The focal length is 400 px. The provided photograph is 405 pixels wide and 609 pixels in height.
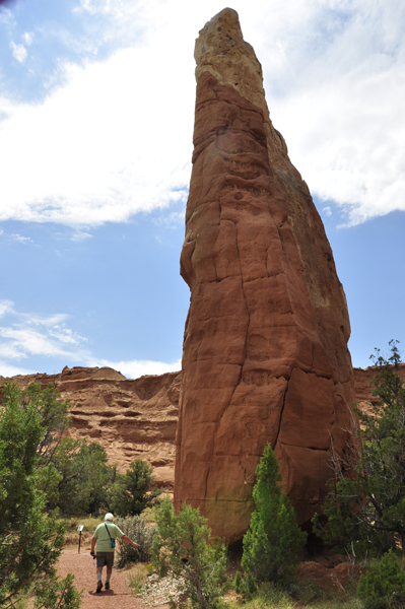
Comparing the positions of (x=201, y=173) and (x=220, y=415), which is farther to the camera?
(x=201, y=173)

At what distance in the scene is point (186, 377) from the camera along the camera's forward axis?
9.69 m

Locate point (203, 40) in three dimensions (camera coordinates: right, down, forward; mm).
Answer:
(34, -8879, 13531)

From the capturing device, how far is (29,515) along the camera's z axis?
167 inches

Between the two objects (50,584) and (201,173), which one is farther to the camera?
(201,173)

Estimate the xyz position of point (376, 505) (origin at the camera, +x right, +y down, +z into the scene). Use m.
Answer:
(3.09, 3.59, 7.18)

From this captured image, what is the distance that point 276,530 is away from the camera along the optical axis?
21.9 ft

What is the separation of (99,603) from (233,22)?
16.4 metres

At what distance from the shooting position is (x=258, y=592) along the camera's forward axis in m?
6.26

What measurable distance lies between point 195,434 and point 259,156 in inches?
305

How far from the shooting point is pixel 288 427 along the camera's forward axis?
823 cm

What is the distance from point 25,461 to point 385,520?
603cm

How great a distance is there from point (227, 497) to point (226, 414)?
1.60 metres

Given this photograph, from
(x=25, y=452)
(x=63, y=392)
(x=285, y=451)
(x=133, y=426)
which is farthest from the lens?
(x=63, y=392)

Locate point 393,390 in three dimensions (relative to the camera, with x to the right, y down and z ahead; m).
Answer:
(4.48, 2.02, 9.47)

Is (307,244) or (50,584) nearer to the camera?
(50,584)

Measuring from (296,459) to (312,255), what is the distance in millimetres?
5824

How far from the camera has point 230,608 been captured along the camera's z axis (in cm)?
560

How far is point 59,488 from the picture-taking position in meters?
15.5

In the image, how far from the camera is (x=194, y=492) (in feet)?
27.8

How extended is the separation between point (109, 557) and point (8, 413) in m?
4.77

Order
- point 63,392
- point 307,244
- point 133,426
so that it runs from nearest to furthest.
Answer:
point 307,244 → point 133,426 → point 63,392

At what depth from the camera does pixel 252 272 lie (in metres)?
9.73
